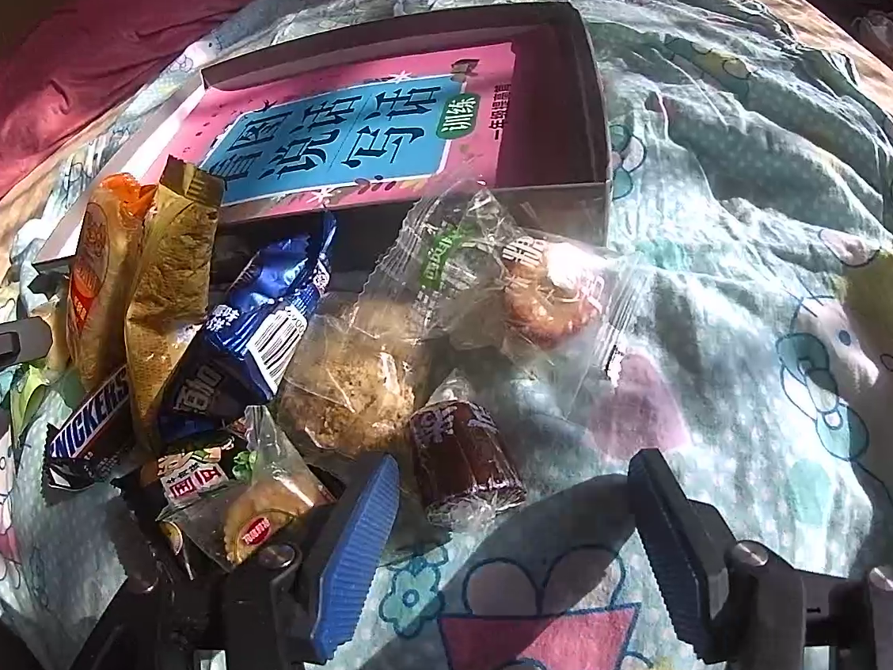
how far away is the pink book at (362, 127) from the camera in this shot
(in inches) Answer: That's 9.4 inches.
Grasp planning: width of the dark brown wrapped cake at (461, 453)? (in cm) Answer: The dark brown wrapped cake at (461, 453): about 2.6 centimeters.
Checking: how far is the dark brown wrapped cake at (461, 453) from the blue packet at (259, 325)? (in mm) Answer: Somewhere around 63 millimeters.
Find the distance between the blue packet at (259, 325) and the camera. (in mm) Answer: It's roughly 115 millimeters from the lens.
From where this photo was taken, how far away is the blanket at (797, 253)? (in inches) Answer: Close to 6.9 inches.
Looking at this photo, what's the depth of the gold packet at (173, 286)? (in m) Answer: I'd say 0.126 meters.
